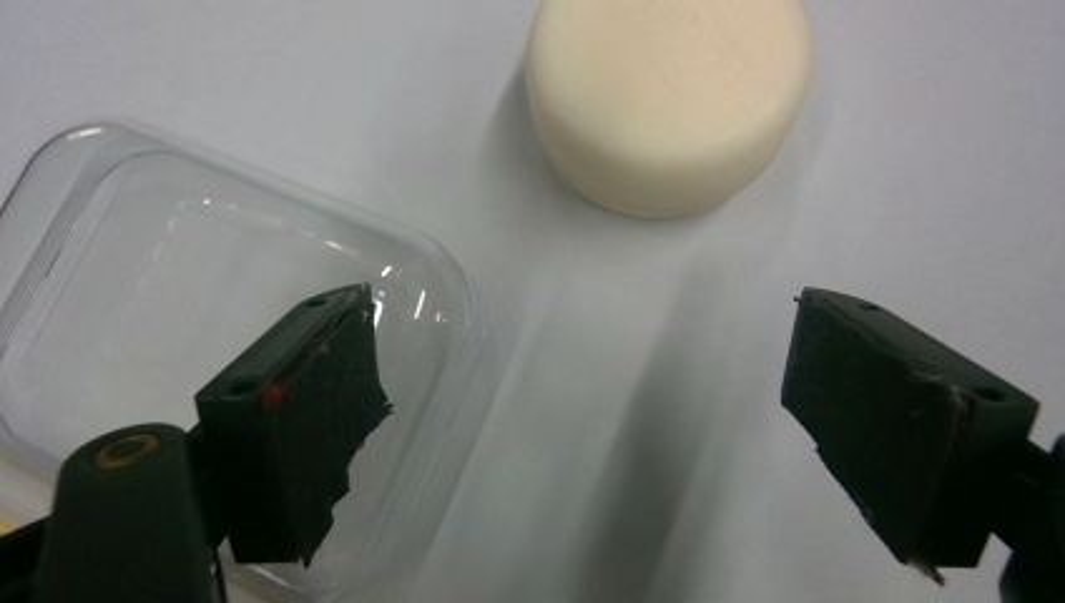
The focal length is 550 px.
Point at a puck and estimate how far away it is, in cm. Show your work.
Pixel: (666, 101)
Edge pixels: (531, 109), (797, 109)
Size in the image = 797 - 531 = 266 px
Actual size ≈ 5.8 cm
Depth = focal length × actual size / size in the image = 550 × 5.8 / 266 = 12.0 cm
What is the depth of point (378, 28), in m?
0.17
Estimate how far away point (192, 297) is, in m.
0.16
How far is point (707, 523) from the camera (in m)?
0.14
